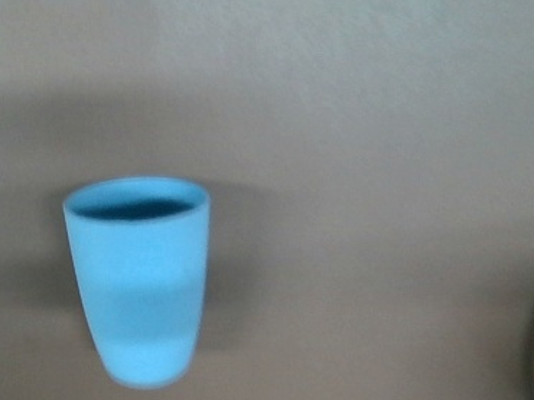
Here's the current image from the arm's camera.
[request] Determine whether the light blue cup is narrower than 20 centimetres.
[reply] Yep
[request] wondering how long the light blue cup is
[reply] About 12.2 centimetres, I think.
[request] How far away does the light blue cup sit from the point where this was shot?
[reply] Roughly 27.7 centimetres from the viewpoint.
